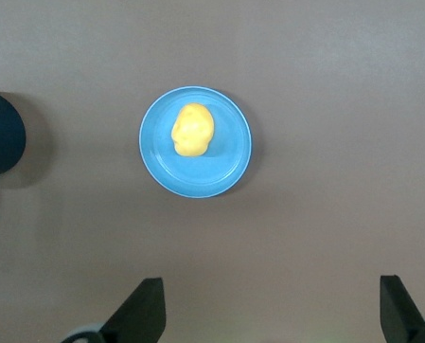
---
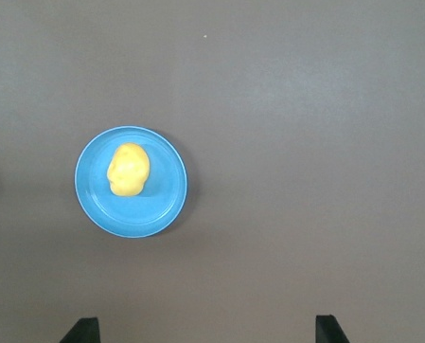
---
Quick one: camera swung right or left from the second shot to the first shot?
left
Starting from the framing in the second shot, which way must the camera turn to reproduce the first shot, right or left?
left
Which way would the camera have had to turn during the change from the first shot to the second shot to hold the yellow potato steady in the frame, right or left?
left
